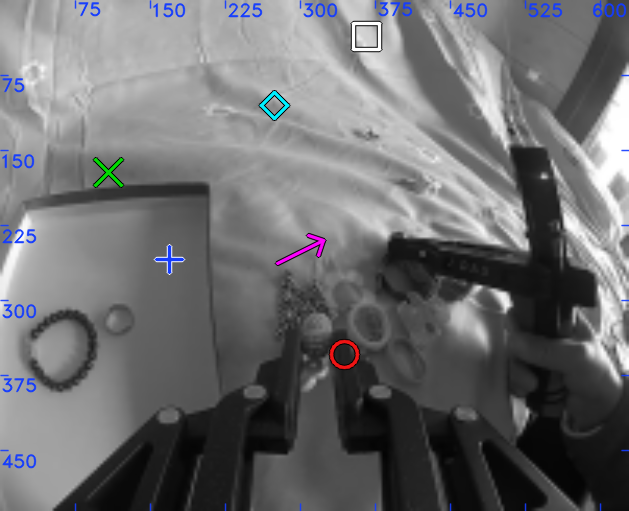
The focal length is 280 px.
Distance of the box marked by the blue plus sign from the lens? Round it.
20 cm
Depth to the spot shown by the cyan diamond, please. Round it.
38 cm
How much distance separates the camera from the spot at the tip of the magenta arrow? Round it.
25 cm
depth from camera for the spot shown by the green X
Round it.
24 cm
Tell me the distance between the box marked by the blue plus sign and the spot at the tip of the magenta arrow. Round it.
13 cm
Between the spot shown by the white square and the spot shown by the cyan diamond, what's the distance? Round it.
31 cm
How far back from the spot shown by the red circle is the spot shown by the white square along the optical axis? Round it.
36 cm
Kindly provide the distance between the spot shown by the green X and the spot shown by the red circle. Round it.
30 cm
